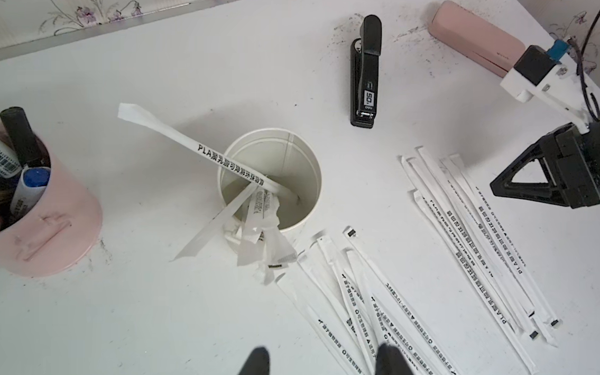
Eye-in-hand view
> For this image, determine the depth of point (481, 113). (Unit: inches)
~20.9 inches
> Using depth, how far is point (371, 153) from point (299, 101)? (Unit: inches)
~4.7 inches
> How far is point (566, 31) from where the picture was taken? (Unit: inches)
~26.3 inches
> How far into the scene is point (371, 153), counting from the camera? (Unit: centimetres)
~47.4 centimetres
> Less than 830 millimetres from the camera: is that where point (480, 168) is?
yes
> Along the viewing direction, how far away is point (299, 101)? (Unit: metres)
~0.490 metres
